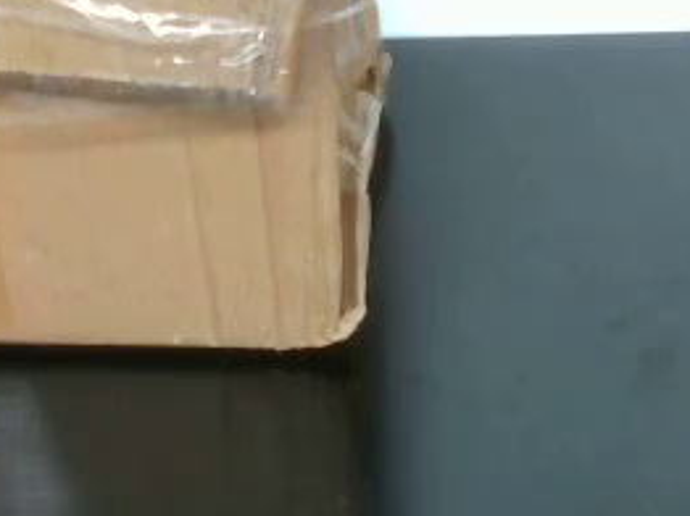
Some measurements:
> Check whether the distance from the camera to the surface at (446, 88) is below 800 mm.
yes
> Pick the farther one: the surface at (25, 151) or the surface at (506, 172).
The surface at (506, 172) is farther.
> Let me know whether the surface at (233, 182) is farther from the camera than 200 mm.
yes
> What's the camera depth reading for the surface at (443, 383) (mm)?
463 mm or so.
